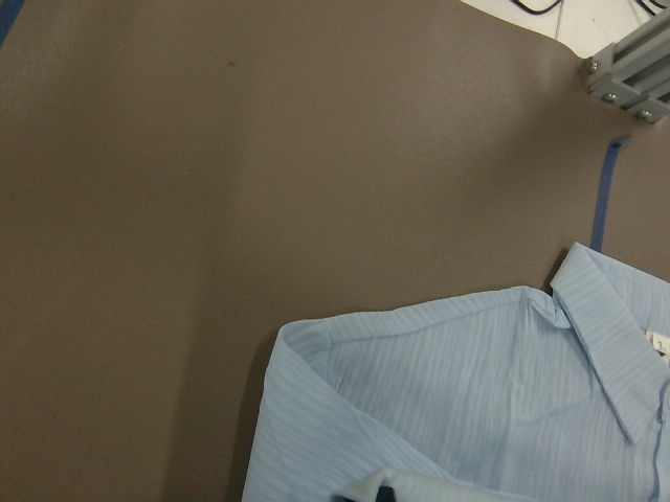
Prompt: Checking: how far is the spot at <42, 72> from the spot at <105, 478>?
A) 468 millimeters
B) 100 millimeters
C) 217 millimeters
Response: C) 217 millimeters

Prompt: Checking: how far is the spot at <515, 169> from the spot at <319, 256>?
A) 102 millimeters
B) 44 millimeters
C) 156 millimeters
D) 67 millimeters
Response: C) 156 millimeters

Prompt: Checking: how far is the spot at <9, 183> from the spot at <246, 210>?
A) 63 millimeters
B) 122 millimeters
C) 33 millimeters
D) 235 millimeters
Response: B) 122 millimeters

Prompt: Depth of the spot at <367, 146> from the viewer?
A) 625 millimeters
B) 313 millimeters
Response: B) 313 millimeters

Prompt: Report the depth value at the spot at <9, 183>.
A) 251 millimeters
B) 155 millimeters
Response: A) 251 millimeters

Prompt: Please verify whether the lens is less than 400 millimeters from the spot at <42, 72>.
A) No
B) Yes
Response: B) Yes

